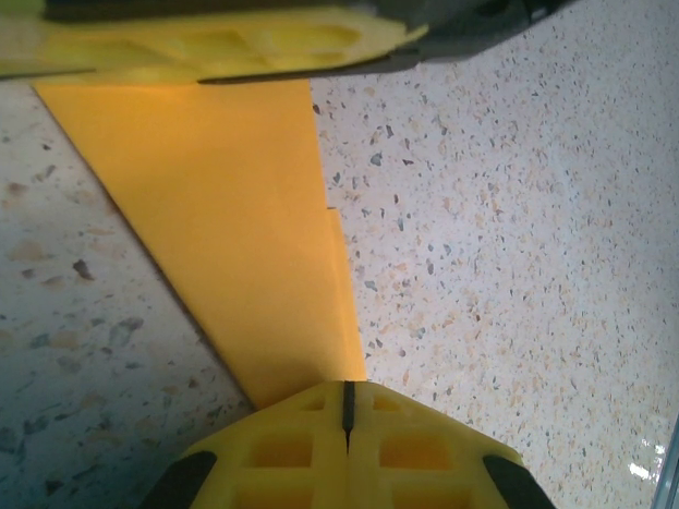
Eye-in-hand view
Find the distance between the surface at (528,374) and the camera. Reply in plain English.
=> It's about 15.2 cm away.
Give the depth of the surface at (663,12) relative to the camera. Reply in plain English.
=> The depth is 29.5 cm.
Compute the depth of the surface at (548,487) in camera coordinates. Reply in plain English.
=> Roughly 15.7 cm.
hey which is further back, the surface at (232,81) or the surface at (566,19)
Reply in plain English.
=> The surface at (566,19) is the more distant one.
